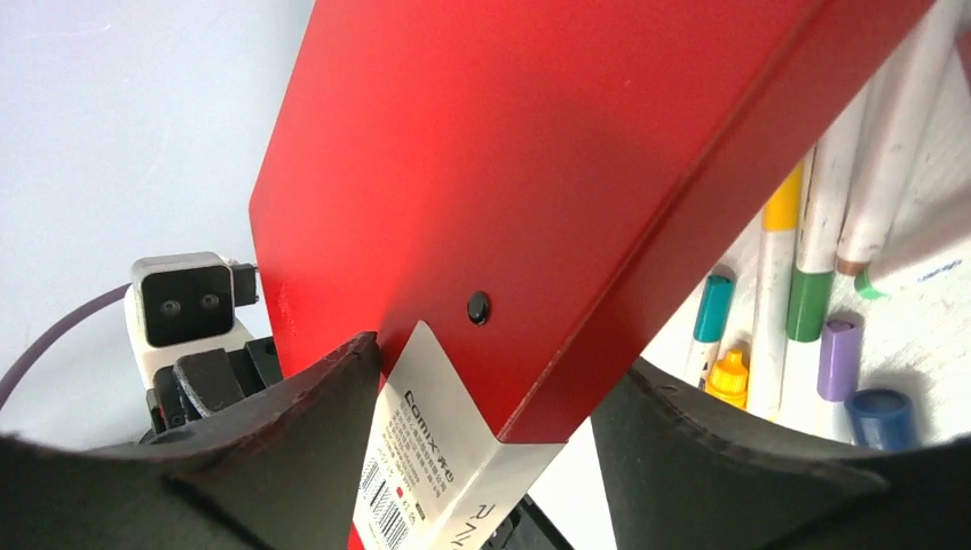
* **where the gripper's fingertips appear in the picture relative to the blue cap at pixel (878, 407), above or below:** above
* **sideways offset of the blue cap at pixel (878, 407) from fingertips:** 14.4 cm right
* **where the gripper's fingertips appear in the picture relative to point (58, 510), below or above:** above
